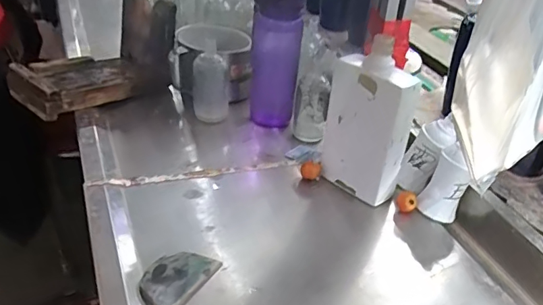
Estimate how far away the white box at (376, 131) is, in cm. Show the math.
Edges: (393, 64), (360, 200)
Real size ≈ 18.4 cm
Size in the image = √((393 − 360)² + (200 − 64)²) = 140 px
Focal length ≈ 490 px
Distance from the camera = focal length × real size / size in the image = 490 × 18.4 / 140 = 64.4 cm
